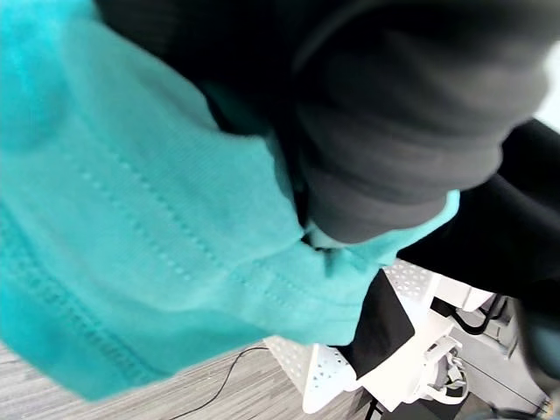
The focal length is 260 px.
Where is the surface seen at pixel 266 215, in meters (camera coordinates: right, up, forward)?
(-0.006, 0.001, 0.078)

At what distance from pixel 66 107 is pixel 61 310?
0.059 meters

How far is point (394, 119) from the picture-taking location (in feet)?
0.208

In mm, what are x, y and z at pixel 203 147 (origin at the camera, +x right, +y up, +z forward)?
(-22, 19, 69)

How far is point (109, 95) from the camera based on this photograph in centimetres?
6.5

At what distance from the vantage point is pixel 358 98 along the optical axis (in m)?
0.064

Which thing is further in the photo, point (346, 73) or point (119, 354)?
point (119, 354)

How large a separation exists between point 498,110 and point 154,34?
3.61 inches

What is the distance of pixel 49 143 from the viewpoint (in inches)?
2.55

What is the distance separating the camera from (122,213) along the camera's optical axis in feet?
0.238

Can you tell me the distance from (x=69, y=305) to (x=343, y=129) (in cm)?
9.6

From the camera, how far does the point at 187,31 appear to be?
3.05 inches

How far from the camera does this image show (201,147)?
6.9 centimetres

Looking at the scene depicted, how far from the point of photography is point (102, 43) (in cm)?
6.1

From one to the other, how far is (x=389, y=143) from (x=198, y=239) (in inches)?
2.30

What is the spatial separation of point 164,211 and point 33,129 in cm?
3.5

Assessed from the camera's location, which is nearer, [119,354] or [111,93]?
[111,93]

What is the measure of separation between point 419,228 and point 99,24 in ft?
0.379

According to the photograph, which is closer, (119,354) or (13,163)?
(13,163)

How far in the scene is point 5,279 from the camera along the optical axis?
0.073 metres

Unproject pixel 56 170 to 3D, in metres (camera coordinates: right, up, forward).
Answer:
(-0.058, 0.012, 0.067)
